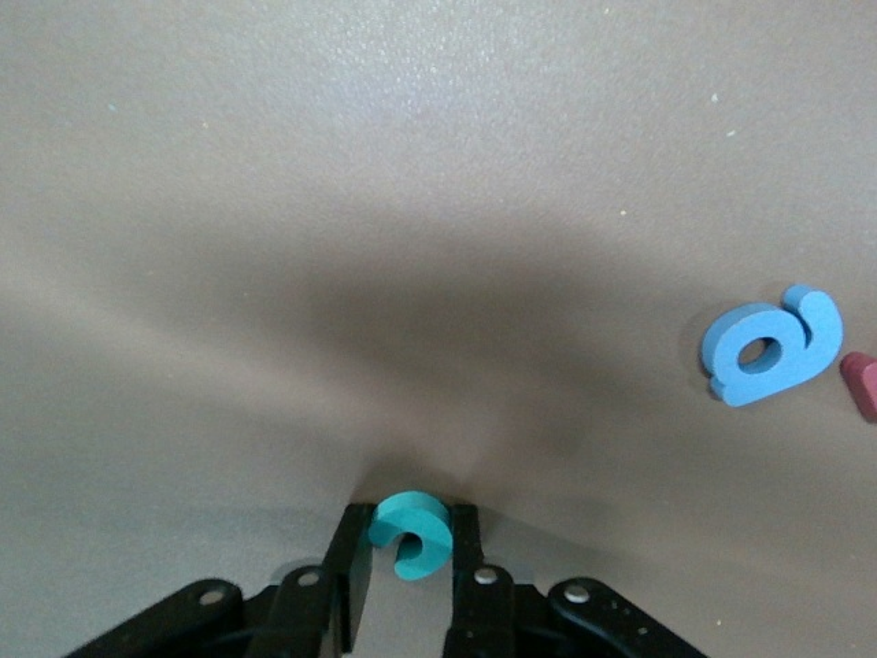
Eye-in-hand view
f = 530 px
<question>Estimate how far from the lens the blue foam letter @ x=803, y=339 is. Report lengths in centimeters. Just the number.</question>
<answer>13.4</answer>
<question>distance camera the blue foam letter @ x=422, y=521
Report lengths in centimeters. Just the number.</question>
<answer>14.5</answer>
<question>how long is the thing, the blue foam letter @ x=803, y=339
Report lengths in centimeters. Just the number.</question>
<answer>3.4</answer>
